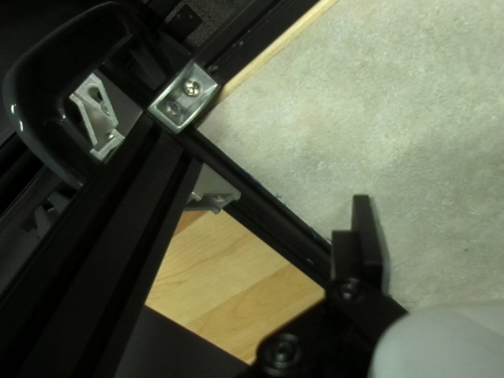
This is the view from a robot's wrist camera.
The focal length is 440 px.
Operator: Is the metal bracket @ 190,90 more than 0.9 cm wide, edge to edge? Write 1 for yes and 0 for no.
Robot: 1
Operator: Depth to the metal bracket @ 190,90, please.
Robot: Approximately 23.0 cm.
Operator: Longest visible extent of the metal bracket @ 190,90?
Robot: Roughly 3.4 cm at its longest.
